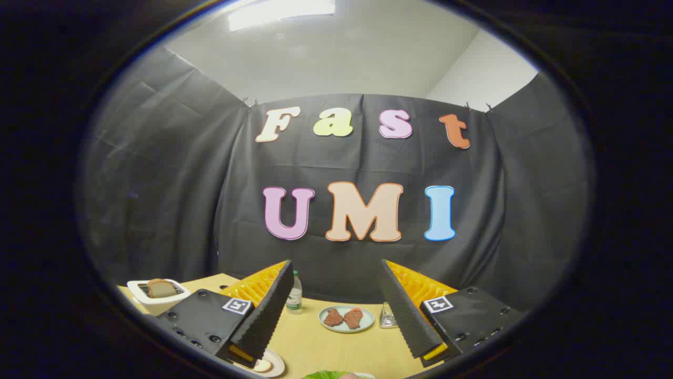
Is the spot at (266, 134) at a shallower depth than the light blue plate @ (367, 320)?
No.
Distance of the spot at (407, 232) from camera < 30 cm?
No.
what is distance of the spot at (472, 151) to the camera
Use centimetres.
77.1 cm.
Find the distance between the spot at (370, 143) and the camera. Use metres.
0.873 m.
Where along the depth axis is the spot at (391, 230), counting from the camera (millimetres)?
767 mm.
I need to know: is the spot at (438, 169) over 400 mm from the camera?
Yes.
